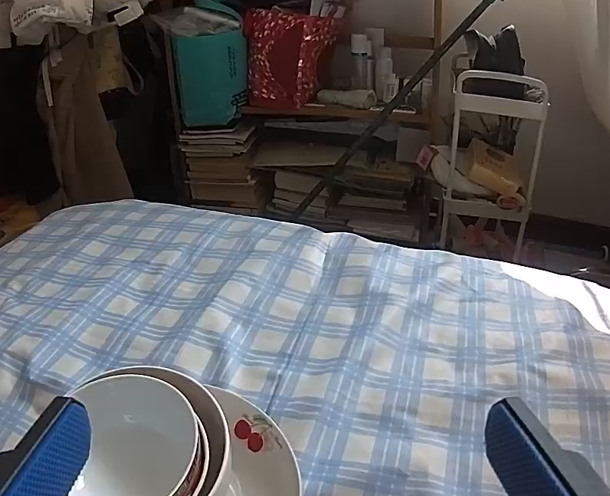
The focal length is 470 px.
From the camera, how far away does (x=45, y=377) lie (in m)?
0.378

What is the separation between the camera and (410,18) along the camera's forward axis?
116.7 cm

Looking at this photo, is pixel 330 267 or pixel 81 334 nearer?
pixel 81 334

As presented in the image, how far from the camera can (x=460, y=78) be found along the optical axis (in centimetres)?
83.4

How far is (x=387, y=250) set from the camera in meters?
0.573

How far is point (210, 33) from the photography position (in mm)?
1022

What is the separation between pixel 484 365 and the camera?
0.401 meters

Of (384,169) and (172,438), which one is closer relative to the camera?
(172,438)

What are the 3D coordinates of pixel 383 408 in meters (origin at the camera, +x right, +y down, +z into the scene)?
(0.064, 0.129, 0.364)

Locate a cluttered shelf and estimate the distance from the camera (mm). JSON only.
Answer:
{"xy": [306, 62], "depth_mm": 1076}

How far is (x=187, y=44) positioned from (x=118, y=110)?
31.5cm

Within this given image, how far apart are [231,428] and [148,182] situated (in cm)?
110.3

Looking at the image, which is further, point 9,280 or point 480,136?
point 480,136

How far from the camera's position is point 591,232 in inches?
51.62

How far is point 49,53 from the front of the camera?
1001 mm

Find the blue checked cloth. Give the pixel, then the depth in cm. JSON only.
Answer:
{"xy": [366, 338], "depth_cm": 43.0}

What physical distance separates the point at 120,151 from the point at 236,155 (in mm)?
335

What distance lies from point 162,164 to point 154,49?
13.76 inches

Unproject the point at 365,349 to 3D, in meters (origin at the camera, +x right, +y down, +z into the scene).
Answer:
(0.055, 0.091, 0.419)
